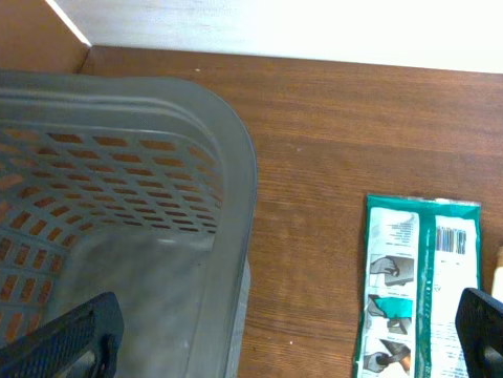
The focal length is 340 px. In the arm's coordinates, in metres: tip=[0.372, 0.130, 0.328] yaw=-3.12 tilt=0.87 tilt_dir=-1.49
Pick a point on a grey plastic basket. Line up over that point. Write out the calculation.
Grey plastic basket: at (105, 173)
Spot straight below the gripper: (308, 331)
Offset right in the image ~ -0.169 m
Offset up in the image ~ 0.119 m
Image right, in the arm's axes = (cos(yaw), sin(yaw)) = (cos(-3.12), sin(-3.12)) = (-1.000, -0.022)
Image up, in the arm's axes = (-sin(yaw), cos(yaw)) = (0.022, -1.000)
Move = offset right * image right + offset up * image up = -0.169 * (-1.000, -0.022) + 0.119 * (0.022, -1.000) = (0.172, -0.115) m
New position = tip + move = (0.372, 0.130) + (0.172, -0.115) = (0.544, 0.015) m
Distance to move = sqrt(0.172**2 + (-0.115)**2) = 0.207 m
Already lined up (within 0.02 m)? 0.207 >= 0.02, so no
